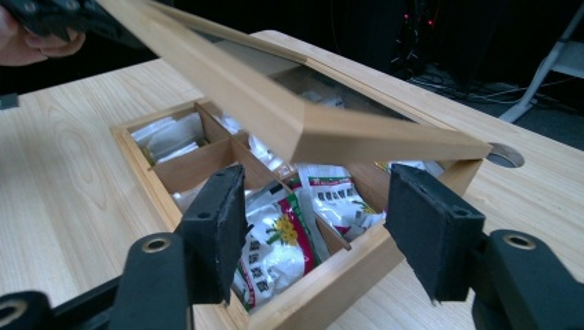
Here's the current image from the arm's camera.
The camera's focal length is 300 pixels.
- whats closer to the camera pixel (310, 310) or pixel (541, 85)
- Pixel (310, 310)
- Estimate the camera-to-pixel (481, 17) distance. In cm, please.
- 145.0 cm
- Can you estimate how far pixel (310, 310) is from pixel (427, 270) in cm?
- 10.7 cm
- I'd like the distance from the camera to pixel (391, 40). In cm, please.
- 155.9 cm
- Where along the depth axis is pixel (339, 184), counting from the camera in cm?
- 24.0 cm
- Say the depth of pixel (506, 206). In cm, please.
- 30.3 cm
